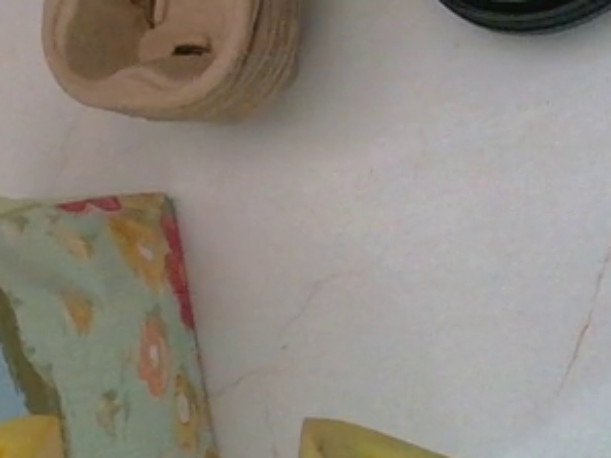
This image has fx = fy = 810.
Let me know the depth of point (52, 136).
43.7 centimetres

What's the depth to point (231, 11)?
29.2 centimetres

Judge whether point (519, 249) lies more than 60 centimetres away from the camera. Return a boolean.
false

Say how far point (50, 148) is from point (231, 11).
18.9 centimetres

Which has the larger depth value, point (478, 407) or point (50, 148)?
point (50, 148)

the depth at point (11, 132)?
45.1 centimetres

